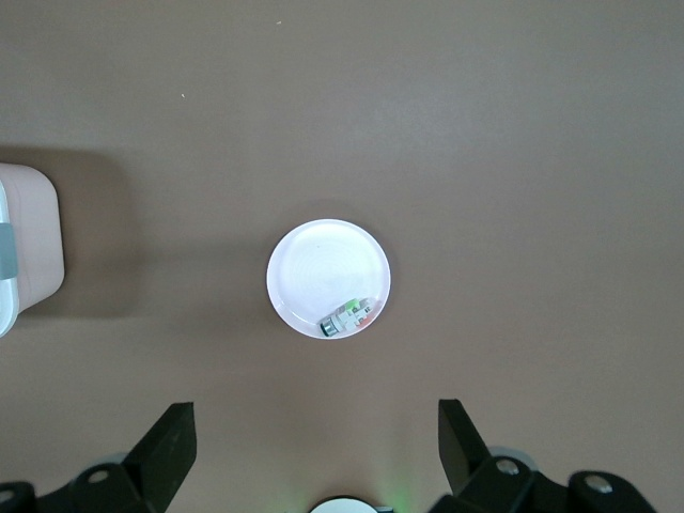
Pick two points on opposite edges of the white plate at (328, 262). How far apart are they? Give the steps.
Physical size ≈ 18.4 cm
Edges: (267, 278), (389, 278)
Size in the image = 389 - 267 = 122 px
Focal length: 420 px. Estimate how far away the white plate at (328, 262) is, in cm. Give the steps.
Distance = focal length · physical size / size in the image = 420 · 18.4 / 122 = 63.3 cm
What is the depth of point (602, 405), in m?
0.678
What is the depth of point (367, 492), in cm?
70.9
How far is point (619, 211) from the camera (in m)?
0.615
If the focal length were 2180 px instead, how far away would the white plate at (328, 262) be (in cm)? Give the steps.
Distance = focal length · physical size / size in the image = 2180 · 18.4 / 122 = 328.8 cm
